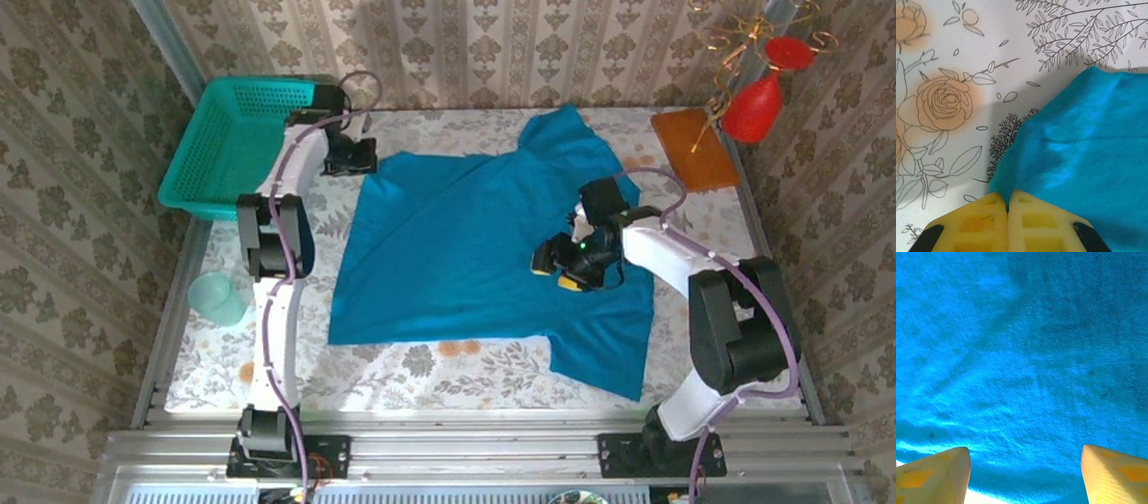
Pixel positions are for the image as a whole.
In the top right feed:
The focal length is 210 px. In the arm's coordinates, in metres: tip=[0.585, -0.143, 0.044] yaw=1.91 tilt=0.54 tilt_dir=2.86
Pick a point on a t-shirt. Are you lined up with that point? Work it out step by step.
T-shirt: at (1097, 157)
Going straight down, the gripper lands at: (998, 190)
Offset right in the image ≈ 0.063 m
Offset up in the image ≈ 0.014 m
Image right, in the arm's axes = (cos(yaw), sin(yaw)) = (cos(1.91), sin(1.91)) = (-0.333, 0.943)
Image up, in the arm's axes = (-sin(yaw), cos(yaw)) = (-0.943, -0.333)
Move = offset right · image right + offset up · image up = 0.063 · (-0.333, 0.943) + 0.014 · (-0.943, -0.333) = (-0.034, 0.055) m
New position = tip + move = (0.585, -0.143) + (-0.034, 0.055) = (0.551, -0.088) m
Distance to move = √((-0.034)² + 0.055²) = 0.065 m
Lined up (within 0.02 m)? 0.065 ≥ 0.02, so no
